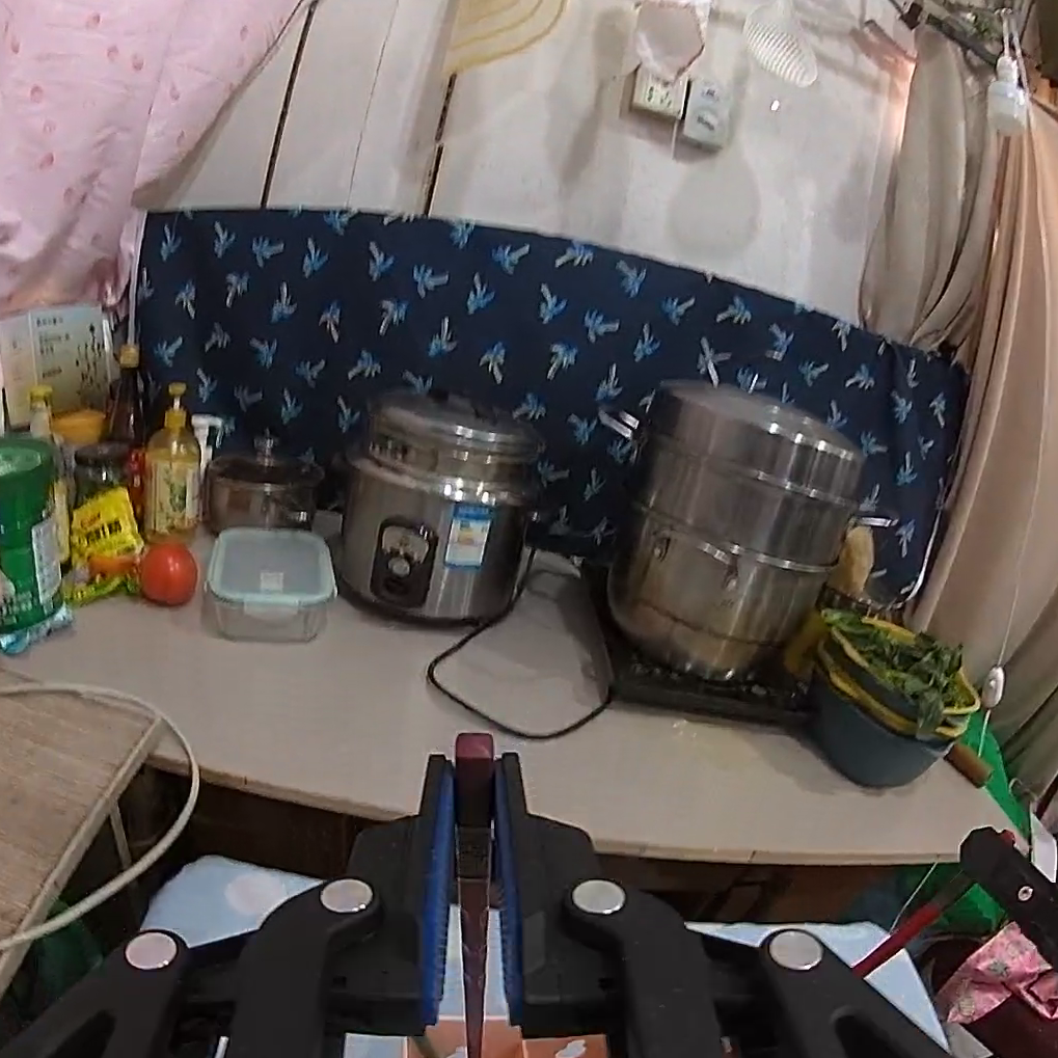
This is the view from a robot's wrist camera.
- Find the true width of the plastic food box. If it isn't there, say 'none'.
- approximately 14.7cm
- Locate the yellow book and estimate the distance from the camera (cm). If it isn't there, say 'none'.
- none
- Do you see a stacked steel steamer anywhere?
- yep
